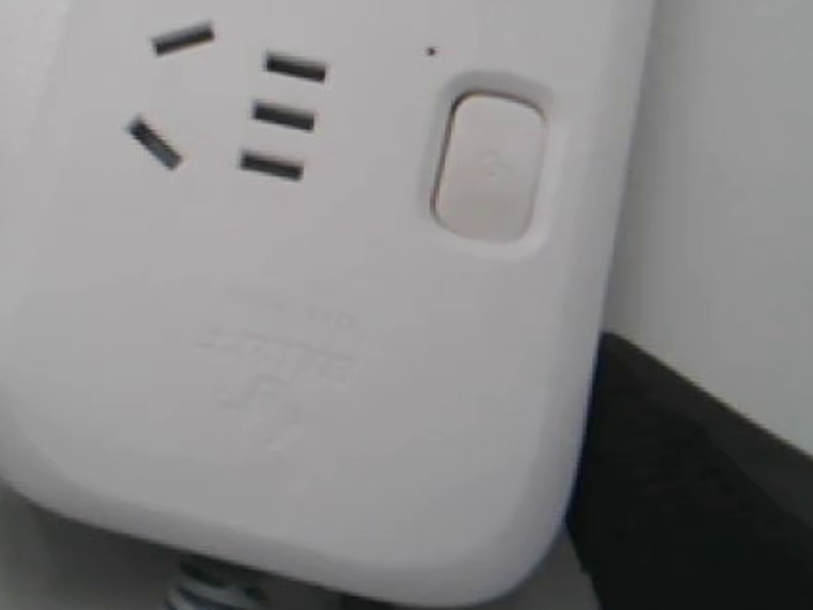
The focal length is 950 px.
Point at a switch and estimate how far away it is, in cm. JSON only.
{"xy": [490, 165], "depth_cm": 11.2}
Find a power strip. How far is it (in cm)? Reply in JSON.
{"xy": [293, 252], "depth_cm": 10.8}
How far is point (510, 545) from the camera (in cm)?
10.2
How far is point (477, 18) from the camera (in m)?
0.116
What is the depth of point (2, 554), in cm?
13.1
